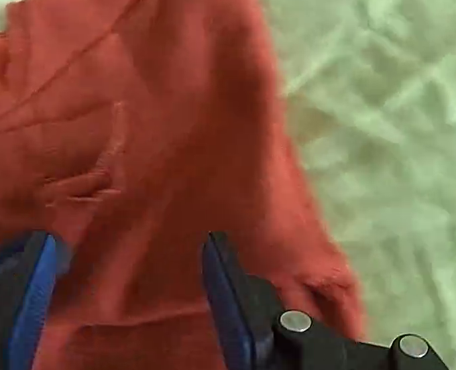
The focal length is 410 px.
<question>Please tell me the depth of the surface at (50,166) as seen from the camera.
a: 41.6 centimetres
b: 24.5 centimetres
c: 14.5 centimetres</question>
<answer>b</answer>
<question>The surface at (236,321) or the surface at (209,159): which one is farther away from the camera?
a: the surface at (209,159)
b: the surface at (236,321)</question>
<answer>a</answer>
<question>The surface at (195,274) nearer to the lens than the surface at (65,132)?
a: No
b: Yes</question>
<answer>b</answer>
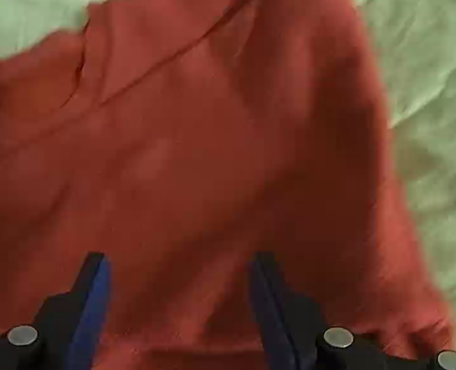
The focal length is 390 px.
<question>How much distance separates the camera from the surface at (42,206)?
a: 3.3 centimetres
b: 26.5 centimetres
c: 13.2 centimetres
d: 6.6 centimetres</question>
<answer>b</answer>
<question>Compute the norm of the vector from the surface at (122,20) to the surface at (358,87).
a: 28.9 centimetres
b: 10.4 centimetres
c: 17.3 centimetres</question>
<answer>c</answer>
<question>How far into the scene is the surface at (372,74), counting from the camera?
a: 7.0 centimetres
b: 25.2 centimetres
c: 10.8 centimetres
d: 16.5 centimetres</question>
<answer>d</answer>
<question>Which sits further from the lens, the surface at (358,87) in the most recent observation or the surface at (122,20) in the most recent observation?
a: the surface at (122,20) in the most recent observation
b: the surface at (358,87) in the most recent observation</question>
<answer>a</answer>
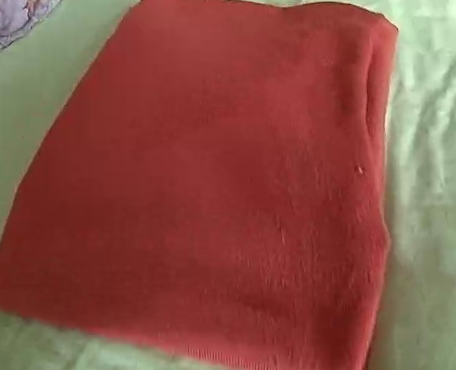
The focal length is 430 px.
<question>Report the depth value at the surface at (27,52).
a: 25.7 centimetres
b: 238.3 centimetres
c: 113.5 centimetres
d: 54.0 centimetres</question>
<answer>d</answer>
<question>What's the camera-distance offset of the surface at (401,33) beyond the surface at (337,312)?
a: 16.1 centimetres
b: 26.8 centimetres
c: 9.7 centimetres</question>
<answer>a</answer>
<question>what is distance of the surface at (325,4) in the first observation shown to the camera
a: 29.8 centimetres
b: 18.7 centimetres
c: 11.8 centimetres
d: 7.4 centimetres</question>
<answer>b</answer>
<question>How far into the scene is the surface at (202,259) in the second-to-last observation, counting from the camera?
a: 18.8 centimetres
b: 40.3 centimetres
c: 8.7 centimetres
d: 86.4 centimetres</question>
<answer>a</answer>
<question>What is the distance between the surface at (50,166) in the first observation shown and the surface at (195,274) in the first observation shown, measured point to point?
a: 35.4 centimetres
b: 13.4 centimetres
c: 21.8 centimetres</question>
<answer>b</answer>
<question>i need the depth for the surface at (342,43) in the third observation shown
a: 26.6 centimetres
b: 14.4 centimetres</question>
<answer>a</answer>
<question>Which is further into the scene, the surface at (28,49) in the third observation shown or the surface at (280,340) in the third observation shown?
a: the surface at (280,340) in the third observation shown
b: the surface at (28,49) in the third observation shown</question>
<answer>b</answer>
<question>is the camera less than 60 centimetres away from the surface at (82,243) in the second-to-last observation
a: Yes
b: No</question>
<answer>a</answer>
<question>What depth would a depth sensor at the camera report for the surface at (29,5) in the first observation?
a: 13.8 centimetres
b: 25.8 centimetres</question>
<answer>b</answer>
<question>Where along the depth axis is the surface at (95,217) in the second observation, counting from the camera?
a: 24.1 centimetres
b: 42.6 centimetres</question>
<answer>a</answer>
